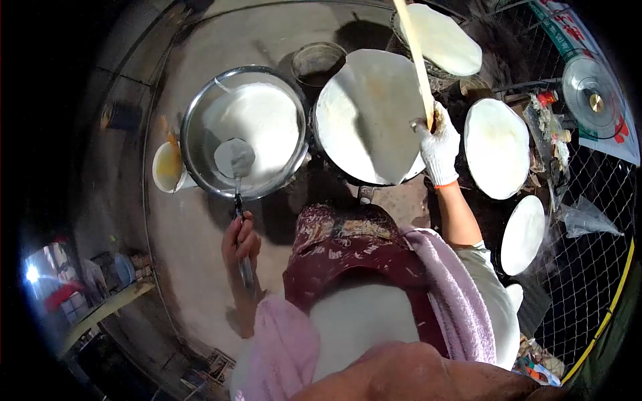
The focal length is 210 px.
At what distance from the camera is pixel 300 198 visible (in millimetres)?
1323

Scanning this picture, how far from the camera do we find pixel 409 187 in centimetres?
137.8

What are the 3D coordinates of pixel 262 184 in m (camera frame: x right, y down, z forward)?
(-0.303, -0.118, 0.797)

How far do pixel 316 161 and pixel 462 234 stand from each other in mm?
1142

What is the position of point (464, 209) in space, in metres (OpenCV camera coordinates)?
(0.246, -0.008, 0.342)

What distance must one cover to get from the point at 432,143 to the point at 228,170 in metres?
0.422

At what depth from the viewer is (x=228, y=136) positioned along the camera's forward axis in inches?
27.15

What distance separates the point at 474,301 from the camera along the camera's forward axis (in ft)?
0.635

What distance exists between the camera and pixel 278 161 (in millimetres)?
750

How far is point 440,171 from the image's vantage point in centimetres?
32.2

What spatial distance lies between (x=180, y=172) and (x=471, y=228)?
1091mm

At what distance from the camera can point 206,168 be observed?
28.19 inches

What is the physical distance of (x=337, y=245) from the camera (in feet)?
1.310

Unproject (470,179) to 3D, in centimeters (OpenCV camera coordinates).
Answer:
(48.0, -12.1, 61.8)

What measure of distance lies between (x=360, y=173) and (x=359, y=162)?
33 millimetres

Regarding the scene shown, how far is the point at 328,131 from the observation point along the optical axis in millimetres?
553
